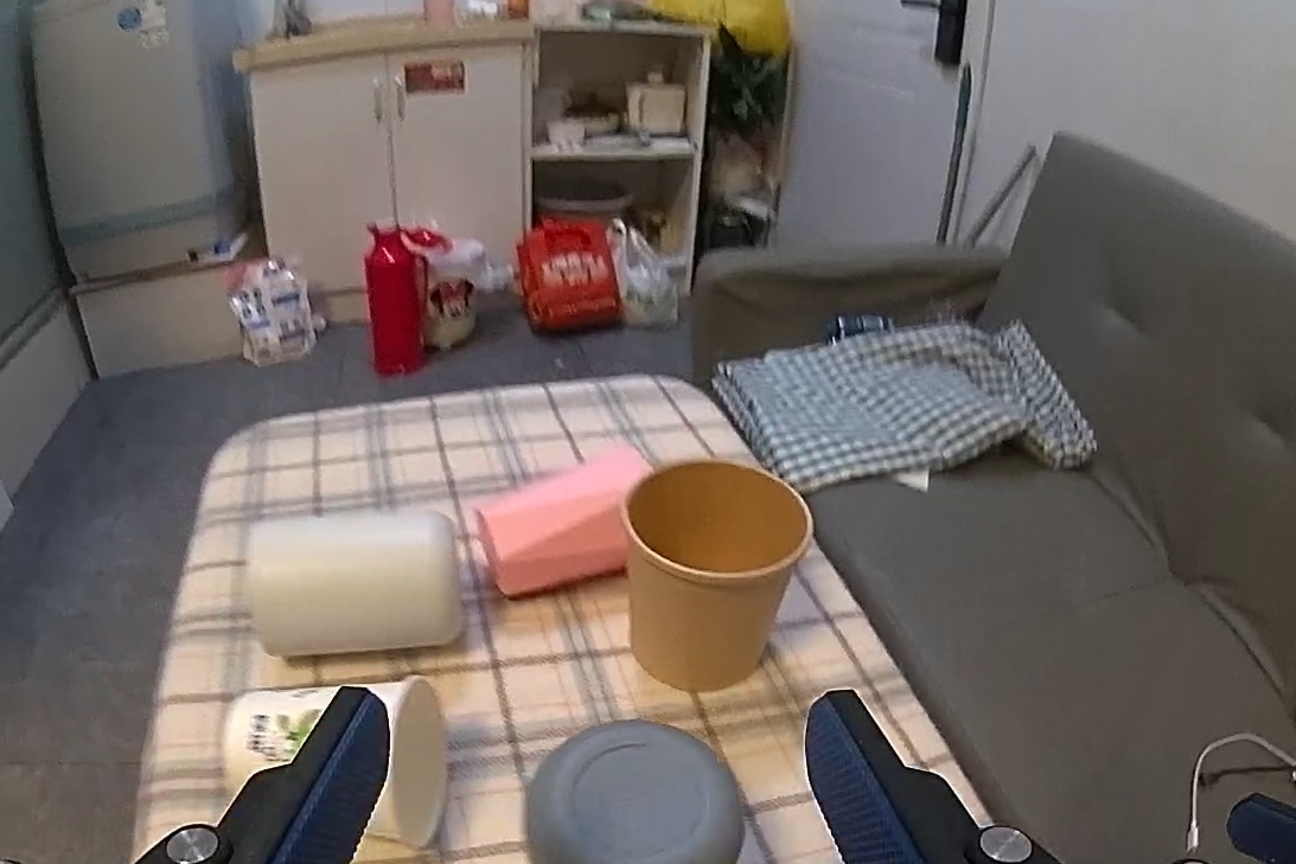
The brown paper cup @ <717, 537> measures 0.074 metres across.
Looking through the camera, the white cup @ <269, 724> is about 0.268 metres away.
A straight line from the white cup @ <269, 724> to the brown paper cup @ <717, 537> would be 0.242 metres long.
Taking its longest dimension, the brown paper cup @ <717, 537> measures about 0.115 metres.
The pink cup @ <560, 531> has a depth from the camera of 0.387 metres.
